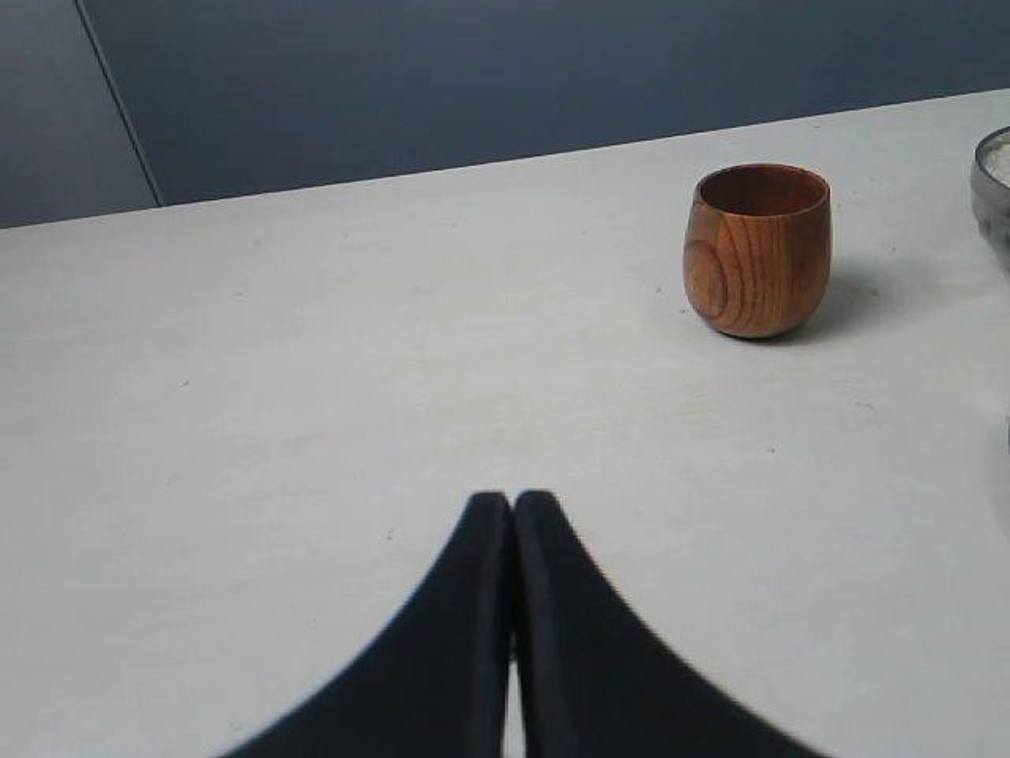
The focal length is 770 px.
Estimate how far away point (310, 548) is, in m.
0.356
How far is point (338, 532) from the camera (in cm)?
36.2
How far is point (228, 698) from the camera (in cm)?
29.9
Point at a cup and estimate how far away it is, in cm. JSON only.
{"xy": [758, 251], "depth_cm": 41.3}
